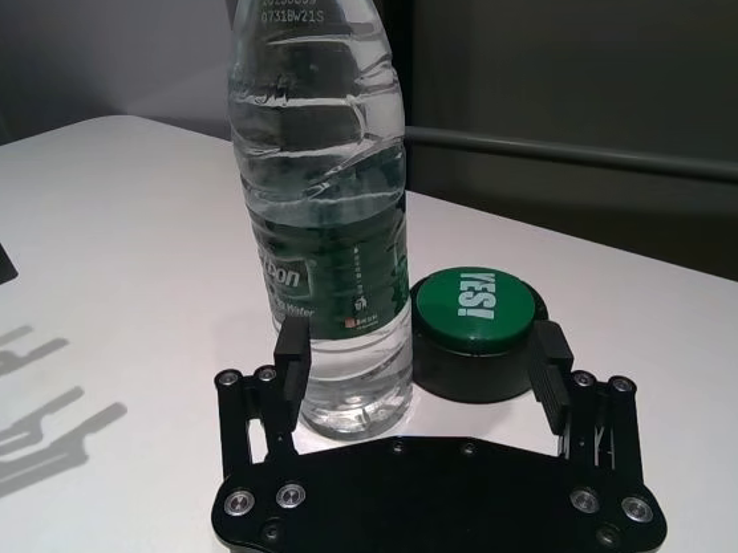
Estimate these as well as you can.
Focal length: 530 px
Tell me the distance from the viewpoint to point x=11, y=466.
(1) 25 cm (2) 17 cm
(1)
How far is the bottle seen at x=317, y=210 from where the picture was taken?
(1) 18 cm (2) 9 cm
(1)
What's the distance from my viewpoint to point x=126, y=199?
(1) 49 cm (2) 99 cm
(1)
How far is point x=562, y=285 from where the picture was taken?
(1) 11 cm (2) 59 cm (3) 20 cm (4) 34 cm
(4)
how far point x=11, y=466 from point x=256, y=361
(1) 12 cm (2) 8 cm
(1)
